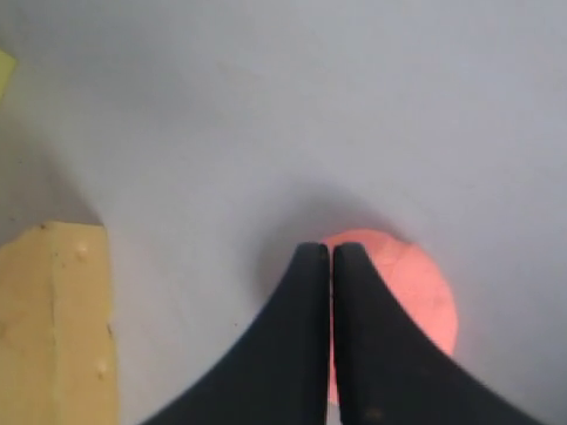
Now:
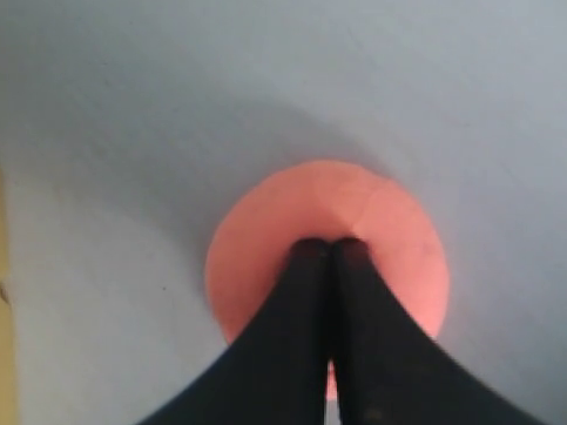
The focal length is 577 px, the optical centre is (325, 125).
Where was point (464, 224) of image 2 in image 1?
[463, 269]
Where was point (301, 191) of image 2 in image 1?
hidden
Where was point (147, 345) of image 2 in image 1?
hidden
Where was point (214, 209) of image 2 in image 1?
[272, 261]
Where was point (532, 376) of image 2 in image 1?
[521, 388]
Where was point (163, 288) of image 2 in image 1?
[233, 323]
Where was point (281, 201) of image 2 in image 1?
hidden
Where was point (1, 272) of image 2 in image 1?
[109, 313]
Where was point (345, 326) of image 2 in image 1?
on the gripper
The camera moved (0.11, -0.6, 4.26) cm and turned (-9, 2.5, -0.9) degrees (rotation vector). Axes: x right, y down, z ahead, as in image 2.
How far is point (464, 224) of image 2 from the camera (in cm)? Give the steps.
In image 1: (463, 269)
Lens distortion: small
Without the rotation = (463, 269) rotated by (9, -2.5, 0.9) degrees = (432, 177)
Parallax in y = 177 - 224 = -47 px
Pixels from centre = 177 - 125 = 52 px
Depth = (focal length * move down - pixels from centre * move ahead) / parallax = (577 * (-0.6) - 52 * 4.26) / (-47) = (-346.2 - 221.52) / (-47) = -567.72 / (-47) = 12.1 cm
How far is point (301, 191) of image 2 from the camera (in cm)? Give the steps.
In image 1: hidden, so can't triangulate
Estimated depth ~ 12.0 cm
